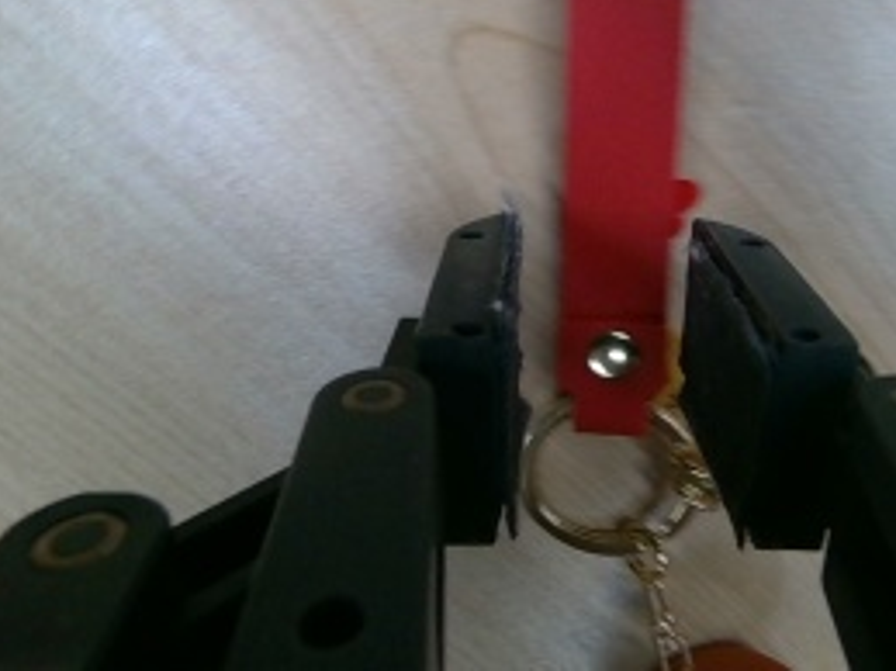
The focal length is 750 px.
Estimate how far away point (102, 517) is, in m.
0.06
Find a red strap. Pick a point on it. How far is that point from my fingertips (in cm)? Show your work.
Where the fingertips would meet: at (601, 299), depth ≈ 11.2 cm
Red strap: at (627, 198), depth ≈ 9.2 cm
Forward = object depth - fingertip depth = 9.2 - 11.2 = -2.0 cm
Right of the fingertips ≈ 0.2 cm
Down from the fingertips ≈ -1.3 cm
Total distance = sqrt(forward^2 + right^2 + down^2) = sqrt((-2.0)^2 + 0.2^2 + (-1.3)^2) = 2.4 cm
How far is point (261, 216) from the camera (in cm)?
11.5
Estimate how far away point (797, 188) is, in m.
0.12
